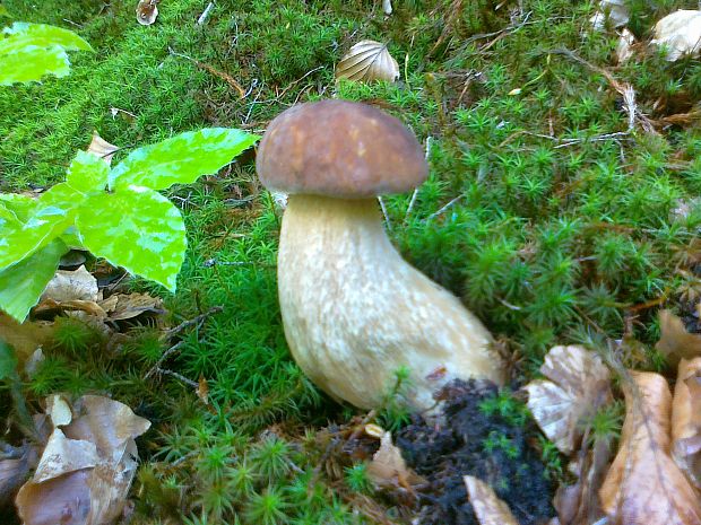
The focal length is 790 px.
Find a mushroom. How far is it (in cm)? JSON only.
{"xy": [361, 261], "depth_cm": 31.9}
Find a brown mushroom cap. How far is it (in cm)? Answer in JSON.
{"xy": [339, 152], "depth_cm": 28.8}
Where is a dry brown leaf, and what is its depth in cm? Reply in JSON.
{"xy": [568, 393], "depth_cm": 29.4}
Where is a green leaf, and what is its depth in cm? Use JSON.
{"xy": [181, 158], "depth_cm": 31.6}
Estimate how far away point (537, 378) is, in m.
0.303
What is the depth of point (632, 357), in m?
0.308
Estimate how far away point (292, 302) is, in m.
0.323
